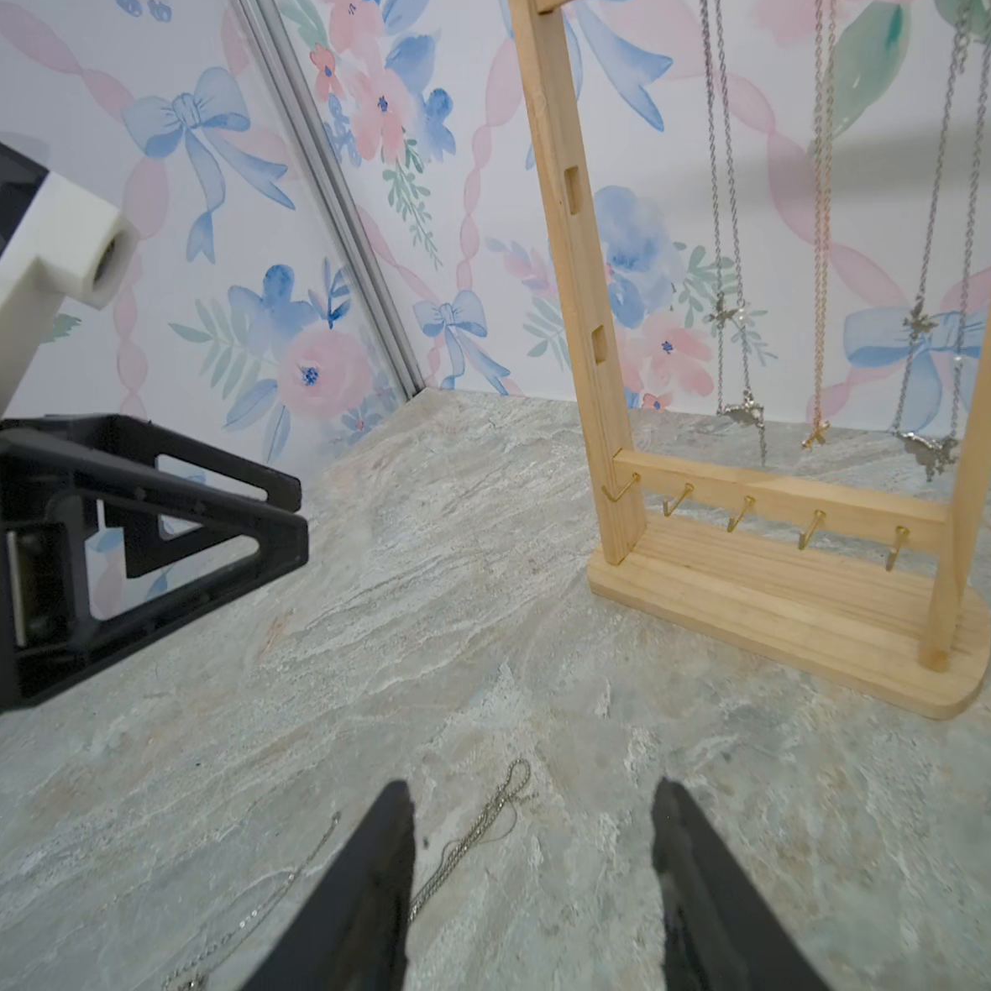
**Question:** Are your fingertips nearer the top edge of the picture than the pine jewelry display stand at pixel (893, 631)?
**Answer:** no

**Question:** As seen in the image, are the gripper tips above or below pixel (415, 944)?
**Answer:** above

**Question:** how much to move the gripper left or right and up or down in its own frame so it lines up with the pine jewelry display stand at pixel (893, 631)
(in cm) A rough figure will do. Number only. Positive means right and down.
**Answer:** (+21, +13)

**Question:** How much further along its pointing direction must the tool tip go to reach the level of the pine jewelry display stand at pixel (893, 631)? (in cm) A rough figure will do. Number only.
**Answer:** 20

